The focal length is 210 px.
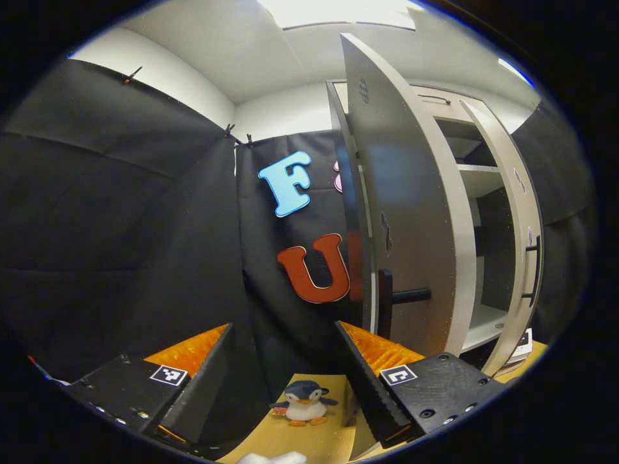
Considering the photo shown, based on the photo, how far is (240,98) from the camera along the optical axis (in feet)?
4.143

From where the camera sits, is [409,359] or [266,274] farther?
[266,274]

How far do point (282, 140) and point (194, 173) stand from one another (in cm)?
52.2

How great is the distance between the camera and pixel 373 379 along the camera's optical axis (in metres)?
0.066

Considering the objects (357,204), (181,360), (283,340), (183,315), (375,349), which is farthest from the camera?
(283,340)

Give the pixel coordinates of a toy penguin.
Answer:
[304, 403]

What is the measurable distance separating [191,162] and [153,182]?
0.193 metres

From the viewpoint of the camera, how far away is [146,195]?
0.443 meters

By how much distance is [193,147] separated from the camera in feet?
2.012

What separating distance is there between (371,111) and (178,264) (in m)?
0.659

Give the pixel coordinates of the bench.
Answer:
(318, 438)

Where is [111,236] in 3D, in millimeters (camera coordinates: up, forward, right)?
(-10, 335, -479)

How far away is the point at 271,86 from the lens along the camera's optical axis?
1185 millimetres

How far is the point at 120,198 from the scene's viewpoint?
358 mm

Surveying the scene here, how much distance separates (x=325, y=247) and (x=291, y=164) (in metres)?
0.472

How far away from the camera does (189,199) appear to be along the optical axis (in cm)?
61.0

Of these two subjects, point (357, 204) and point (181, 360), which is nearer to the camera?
point (181, 360)

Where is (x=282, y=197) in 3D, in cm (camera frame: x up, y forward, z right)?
(18.1, 94.4, -12.2)

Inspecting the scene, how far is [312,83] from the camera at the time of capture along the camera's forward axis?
3.931ft
